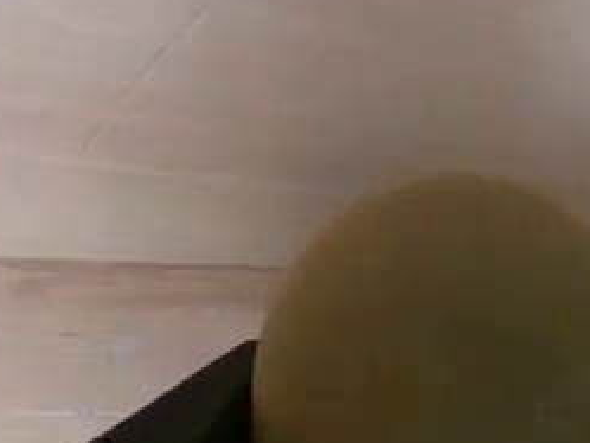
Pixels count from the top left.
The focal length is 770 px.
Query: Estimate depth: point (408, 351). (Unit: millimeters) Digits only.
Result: 73
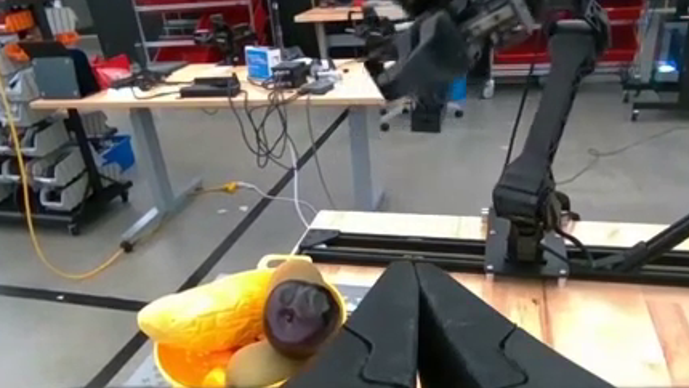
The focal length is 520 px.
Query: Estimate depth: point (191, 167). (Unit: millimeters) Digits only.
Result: 3601
